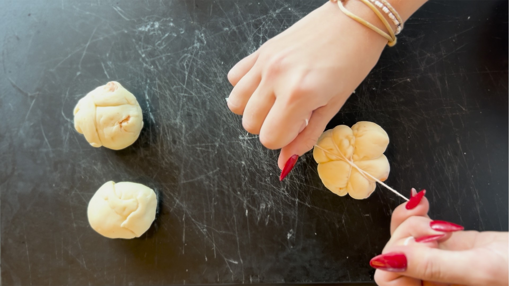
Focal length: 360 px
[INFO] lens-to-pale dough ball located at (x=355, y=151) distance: 30 centimetres
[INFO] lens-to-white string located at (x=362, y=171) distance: 30 centimetres
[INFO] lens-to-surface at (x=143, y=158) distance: 36 centimetres
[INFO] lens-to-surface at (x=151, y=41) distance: 37 centimetres
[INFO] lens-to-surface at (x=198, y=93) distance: 36 centimetres
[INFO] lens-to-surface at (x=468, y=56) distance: 35 centimetres
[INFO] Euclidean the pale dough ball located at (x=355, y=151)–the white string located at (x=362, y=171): 2 centimetres
